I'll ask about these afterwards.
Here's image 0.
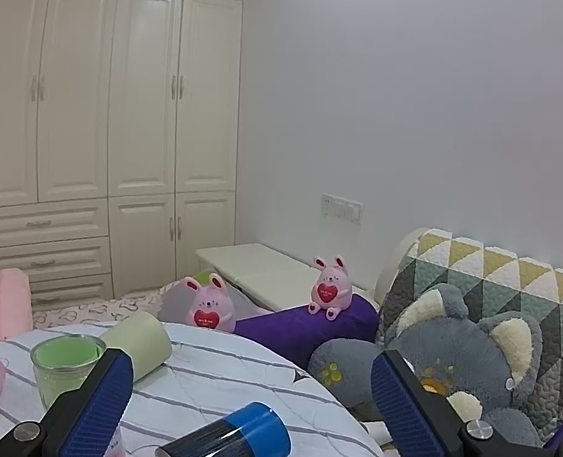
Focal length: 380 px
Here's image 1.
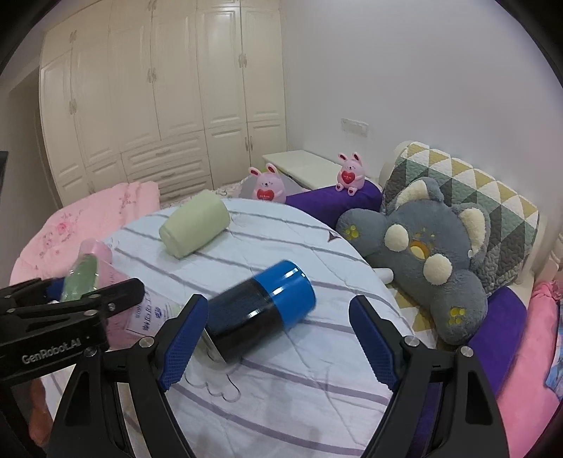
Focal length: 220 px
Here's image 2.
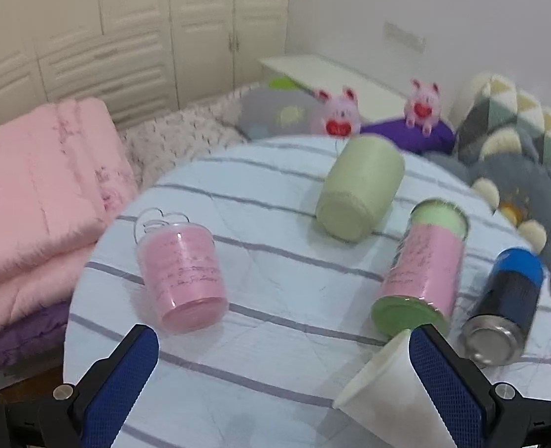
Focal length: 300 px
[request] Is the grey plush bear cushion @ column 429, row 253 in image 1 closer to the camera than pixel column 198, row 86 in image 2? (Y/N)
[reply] Y.
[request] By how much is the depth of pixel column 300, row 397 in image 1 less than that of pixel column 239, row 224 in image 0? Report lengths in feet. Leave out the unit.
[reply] 7.1
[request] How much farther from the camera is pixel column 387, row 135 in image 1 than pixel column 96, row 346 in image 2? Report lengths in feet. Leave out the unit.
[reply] 2.5
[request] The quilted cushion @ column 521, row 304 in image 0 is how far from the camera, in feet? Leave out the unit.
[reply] 2.5
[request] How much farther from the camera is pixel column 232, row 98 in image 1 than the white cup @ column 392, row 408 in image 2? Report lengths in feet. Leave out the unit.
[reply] 4.7
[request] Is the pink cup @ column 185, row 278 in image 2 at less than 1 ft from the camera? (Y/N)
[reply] Y.
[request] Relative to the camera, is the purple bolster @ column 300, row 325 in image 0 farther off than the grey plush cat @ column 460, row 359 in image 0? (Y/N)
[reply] Y.
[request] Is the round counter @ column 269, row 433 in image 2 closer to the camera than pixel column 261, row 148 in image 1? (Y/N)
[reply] Y.
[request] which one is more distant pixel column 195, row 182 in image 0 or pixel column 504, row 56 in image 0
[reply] pixel column 195, row 182 in image 0
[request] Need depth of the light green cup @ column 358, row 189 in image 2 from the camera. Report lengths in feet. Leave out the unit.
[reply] 0.9
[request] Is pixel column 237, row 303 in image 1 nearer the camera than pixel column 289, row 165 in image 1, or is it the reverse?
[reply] pixel column 237, row 303 in image 1
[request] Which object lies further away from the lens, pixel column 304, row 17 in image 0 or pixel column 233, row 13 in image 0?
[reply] pixel column 233, row 13 in image 0
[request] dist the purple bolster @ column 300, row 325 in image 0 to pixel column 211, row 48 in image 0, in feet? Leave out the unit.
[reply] 5.9
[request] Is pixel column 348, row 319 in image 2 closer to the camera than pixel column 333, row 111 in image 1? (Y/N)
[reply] Y.
